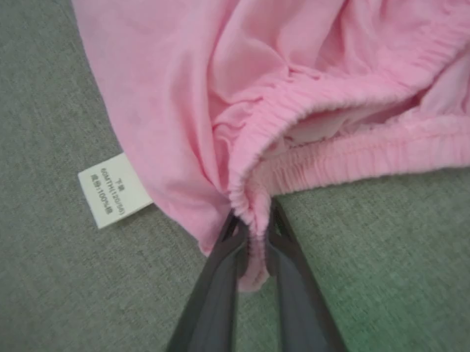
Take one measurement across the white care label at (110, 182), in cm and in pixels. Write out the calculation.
Real size ≈ 2.6 cm
Edges: (101, 162), (126, 216)
Size in pixels = sqrt((126 - 101)^2 + (216 - 162)^2) = 60 px
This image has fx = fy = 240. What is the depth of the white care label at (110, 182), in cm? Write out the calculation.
Depth = focal length * real size / size in pixels = 240 * 2.6 / 60 = 10.4 cm
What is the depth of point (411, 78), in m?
0.086
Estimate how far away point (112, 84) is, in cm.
10.1
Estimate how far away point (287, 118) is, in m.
0.081
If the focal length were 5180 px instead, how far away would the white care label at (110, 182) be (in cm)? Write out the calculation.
Depth = focal length * real size / size in pixels = 5180 * 2.6 / 60 = 224.5 cm
